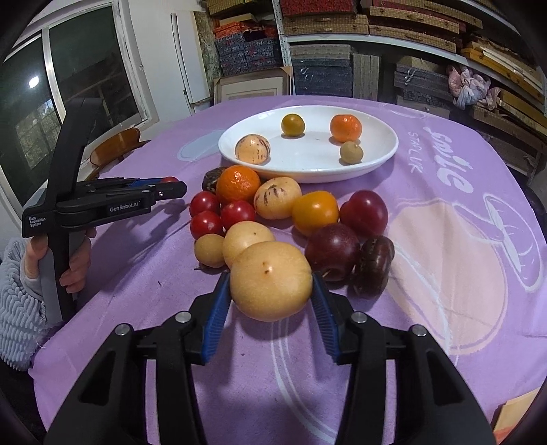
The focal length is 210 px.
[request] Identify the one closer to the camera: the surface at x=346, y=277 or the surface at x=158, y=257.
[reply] surface at x=346, y=277
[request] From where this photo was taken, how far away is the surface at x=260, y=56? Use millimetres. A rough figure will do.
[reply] 1161
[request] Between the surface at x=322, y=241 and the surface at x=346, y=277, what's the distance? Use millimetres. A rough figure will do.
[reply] 39
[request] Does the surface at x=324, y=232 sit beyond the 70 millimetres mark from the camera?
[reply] Yes
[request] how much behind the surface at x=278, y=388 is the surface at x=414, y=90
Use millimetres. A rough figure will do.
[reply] 699
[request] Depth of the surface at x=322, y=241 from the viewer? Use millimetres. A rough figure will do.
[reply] 131
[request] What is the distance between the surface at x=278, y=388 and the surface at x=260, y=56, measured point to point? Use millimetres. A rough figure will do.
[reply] 1695
